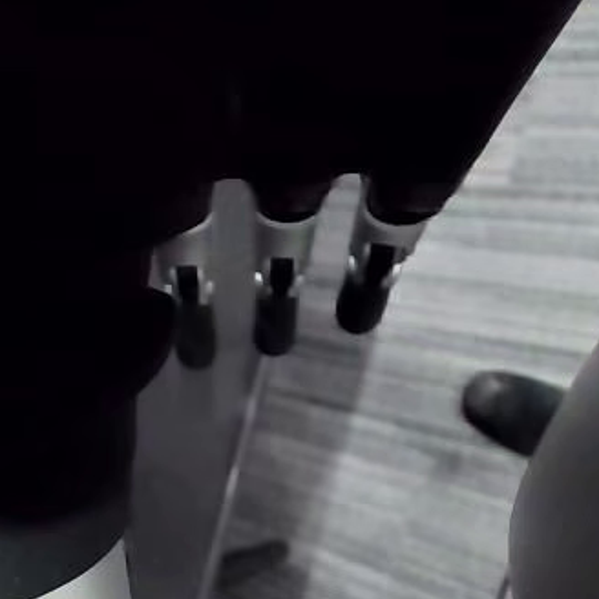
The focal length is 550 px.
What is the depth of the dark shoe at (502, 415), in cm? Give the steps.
True size ≈ 6.8 cm
Edges: (491, 438), (522, 376)
Size in pixels = √((522 - 491)² + (438 - 376)²) = 69 px
Depth = focal length · true size / size in pixels = 550 · 6.8 / 69 = 54.2 cm
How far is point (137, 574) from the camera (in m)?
0.36
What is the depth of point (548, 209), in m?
0.54
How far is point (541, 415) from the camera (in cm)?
52.2
